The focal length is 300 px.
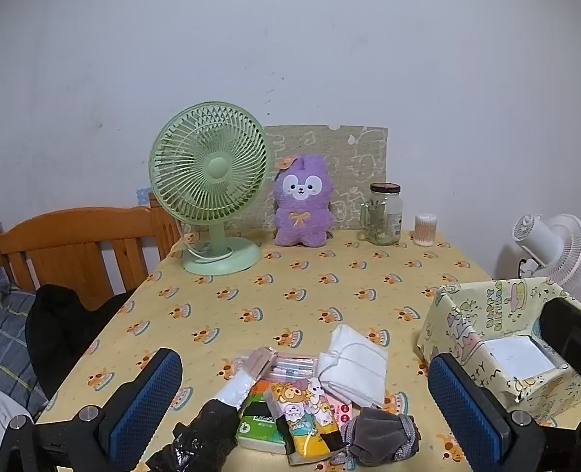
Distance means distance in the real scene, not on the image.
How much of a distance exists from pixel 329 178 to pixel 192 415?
22.64 inches

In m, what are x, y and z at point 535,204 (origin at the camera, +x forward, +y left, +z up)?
(0.738, -0.816, 0.134)

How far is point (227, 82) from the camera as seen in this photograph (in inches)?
26.02

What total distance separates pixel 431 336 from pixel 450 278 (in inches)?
10.32

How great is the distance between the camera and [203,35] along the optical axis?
615 mm

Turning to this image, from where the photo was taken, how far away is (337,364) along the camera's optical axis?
26.2cm

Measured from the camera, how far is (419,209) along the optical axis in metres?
0.761

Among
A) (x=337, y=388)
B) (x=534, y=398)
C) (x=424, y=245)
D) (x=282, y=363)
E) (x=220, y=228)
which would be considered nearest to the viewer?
(x=534, y=398)

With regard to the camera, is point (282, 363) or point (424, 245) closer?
point (282, 363)

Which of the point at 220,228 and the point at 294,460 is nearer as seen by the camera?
the point at 294,460

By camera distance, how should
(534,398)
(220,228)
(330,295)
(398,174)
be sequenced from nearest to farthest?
(534,398) → (330,295) → (220,228) → (398,174)

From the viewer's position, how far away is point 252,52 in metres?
0.635

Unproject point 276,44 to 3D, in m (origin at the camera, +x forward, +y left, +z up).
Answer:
(0.629, 0.040, 0.483)

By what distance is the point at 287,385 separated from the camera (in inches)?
8.81

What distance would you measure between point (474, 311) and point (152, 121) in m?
0.805

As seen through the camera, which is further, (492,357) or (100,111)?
(100,111)

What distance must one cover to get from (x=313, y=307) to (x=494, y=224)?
0.702m

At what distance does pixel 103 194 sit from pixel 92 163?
104 mm

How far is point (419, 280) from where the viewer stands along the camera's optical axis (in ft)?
1.641

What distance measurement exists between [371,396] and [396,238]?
481mm

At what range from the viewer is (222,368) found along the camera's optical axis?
320 mm

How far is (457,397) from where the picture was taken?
7.4 centimetres

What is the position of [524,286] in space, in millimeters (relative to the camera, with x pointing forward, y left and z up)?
(283, -293, -55)
